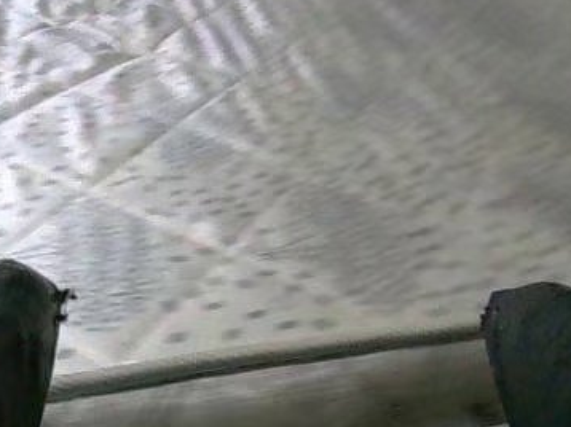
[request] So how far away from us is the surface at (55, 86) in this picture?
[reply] Approximately 47.9 cm.
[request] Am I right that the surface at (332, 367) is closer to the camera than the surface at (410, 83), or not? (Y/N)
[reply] Y.
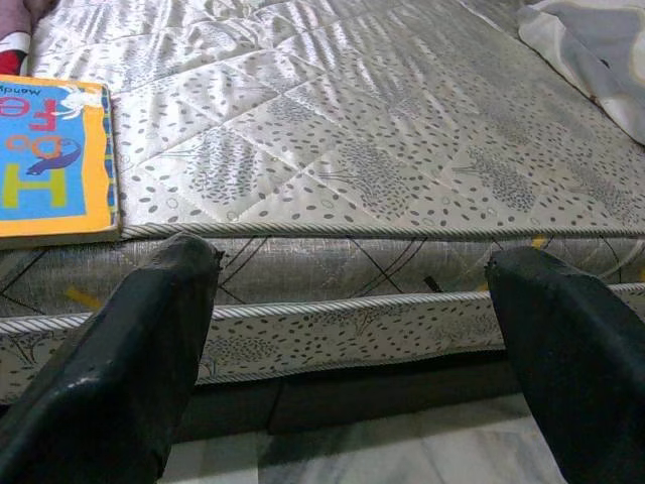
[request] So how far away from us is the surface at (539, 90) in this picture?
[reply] Approximately 68.4 cm.
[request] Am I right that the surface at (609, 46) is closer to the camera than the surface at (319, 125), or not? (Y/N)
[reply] N.
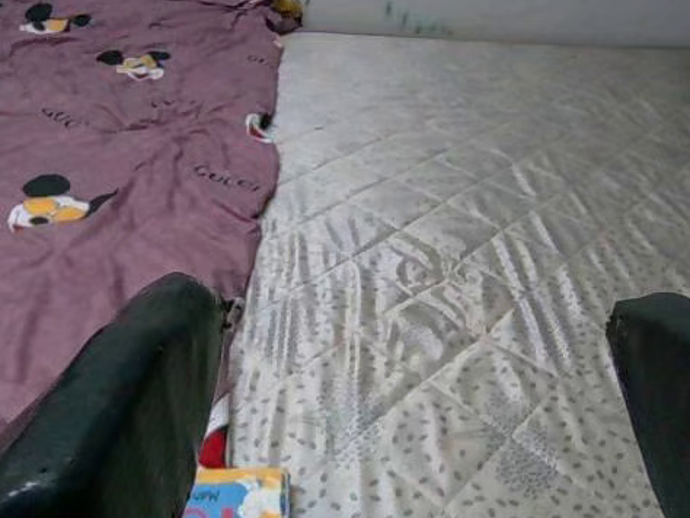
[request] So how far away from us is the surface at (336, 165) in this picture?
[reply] Approximately 88.7 cm.
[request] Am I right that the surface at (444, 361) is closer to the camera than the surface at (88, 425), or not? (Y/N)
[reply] N.
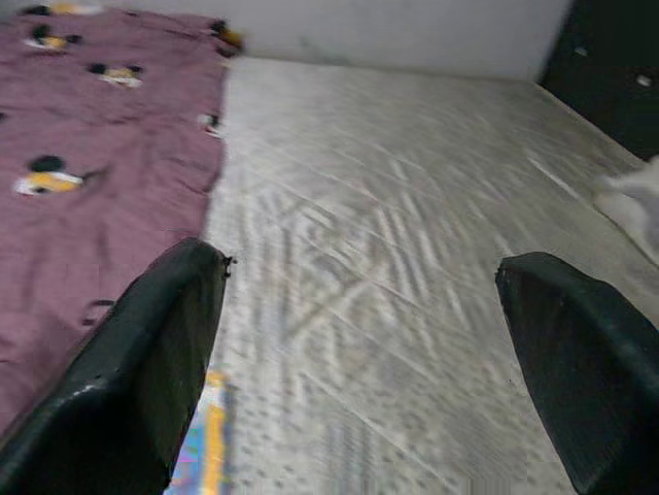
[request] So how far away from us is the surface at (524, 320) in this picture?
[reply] Approximately 9.2 cm.
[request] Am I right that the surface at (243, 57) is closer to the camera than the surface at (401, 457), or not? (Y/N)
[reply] N.
